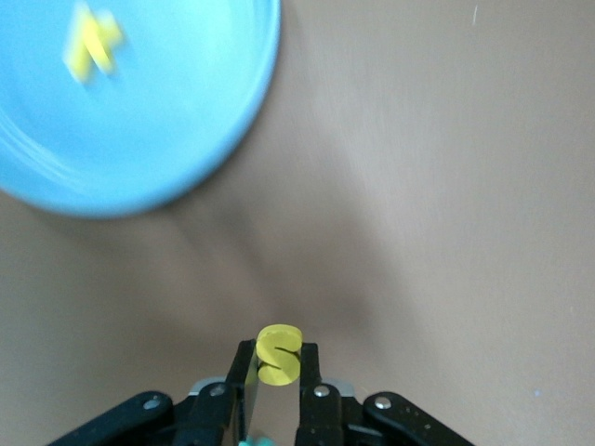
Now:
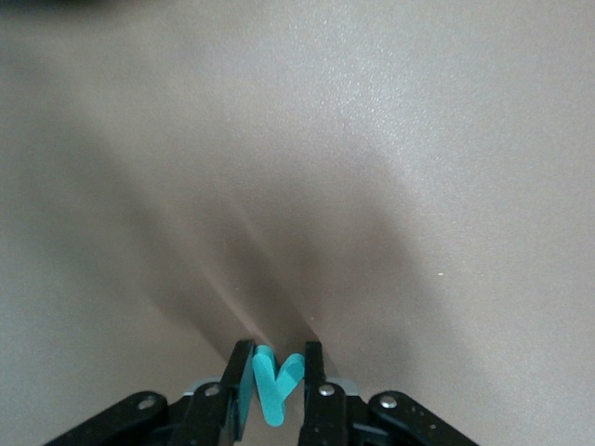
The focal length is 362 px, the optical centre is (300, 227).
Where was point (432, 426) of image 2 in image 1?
on the gripper
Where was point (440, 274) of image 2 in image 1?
[363, 387]
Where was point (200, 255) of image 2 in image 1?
[199, 367]
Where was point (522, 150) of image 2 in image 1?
[416, 310]
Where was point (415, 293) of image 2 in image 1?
hidden
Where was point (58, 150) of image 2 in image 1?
[103, 292]
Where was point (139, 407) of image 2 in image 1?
on the gripper
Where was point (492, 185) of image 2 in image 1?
[397, 331]
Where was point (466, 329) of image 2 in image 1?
hidden
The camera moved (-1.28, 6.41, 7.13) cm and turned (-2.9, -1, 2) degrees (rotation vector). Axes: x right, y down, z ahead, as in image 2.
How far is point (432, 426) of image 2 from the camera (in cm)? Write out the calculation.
Same point in image 1: it moves with the camera, so can't triangulate
Depth by eye ≈ 9.8 cm
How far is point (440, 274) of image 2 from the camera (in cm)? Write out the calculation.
Same point in image 1: (363, 387)
Lens distortion: small
Without the rotation = (363, 387) rotated by (2.9, 1, -2) degrees = (373, 364)
Shift in y = 364 − 274 = 90 px
Pixels from centre = 364 − 227 = 137 px
Depth = (focal length × move down − pixels from centre × move ahead) / shift = (362 × 6.41 − 137 × 7.13) / 90 = (2320.42 − 976.81) / 90 = 1343.61 / 90 = 14.9 cm
